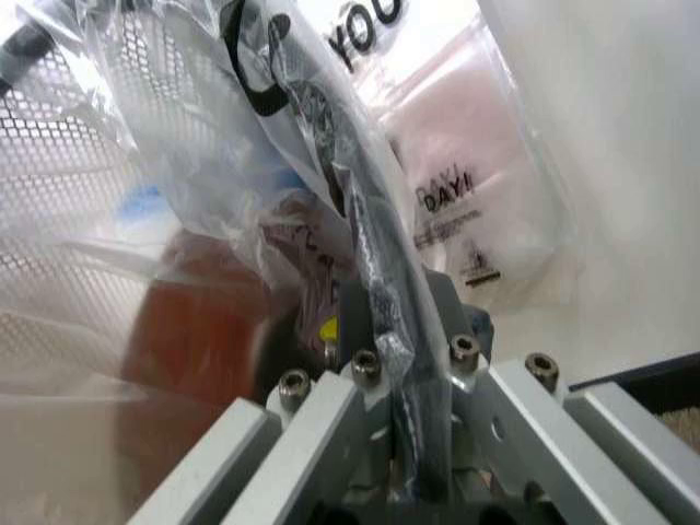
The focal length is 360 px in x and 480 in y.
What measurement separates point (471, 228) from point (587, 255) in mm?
132

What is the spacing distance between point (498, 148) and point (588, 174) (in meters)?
0.11

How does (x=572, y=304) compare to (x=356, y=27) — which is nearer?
(x=356, y=27)

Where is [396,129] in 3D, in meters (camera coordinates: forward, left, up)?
(0.343, -0.048, 0.097)

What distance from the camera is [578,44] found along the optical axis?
0.978 feet

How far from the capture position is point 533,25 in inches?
11.96

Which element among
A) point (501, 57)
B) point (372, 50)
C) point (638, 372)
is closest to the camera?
point (501, 57)

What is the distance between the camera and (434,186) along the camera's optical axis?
1.138 ft

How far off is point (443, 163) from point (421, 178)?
2.7cm

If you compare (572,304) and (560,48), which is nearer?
(560,48)

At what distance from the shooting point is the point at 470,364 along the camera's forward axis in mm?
93

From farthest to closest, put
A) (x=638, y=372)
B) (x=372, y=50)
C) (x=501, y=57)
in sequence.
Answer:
1. (x=638, y=372)
2. (x=372, y=50)
3. (x=501, y=57)

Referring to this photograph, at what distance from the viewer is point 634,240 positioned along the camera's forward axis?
0.34 meters

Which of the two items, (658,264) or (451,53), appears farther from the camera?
(658,264)

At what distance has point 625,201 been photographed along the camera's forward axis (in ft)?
1.08

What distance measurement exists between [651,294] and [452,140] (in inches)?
9.53

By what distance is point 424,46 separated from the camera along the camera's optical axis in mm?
295

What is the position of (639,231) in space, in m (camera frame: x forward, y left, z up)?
(0.336, -0.281, 0.024)

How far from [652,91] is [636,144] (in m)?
0.03

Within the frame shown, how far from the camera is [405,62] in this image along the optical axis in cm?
30.9

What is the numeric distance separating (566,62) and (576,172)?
78 millimetres

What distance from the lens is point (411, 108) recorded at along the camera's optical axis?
1.064 ft

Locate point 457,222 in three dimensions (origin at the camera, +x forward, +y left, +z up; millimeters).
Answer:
(350, -110, 31)
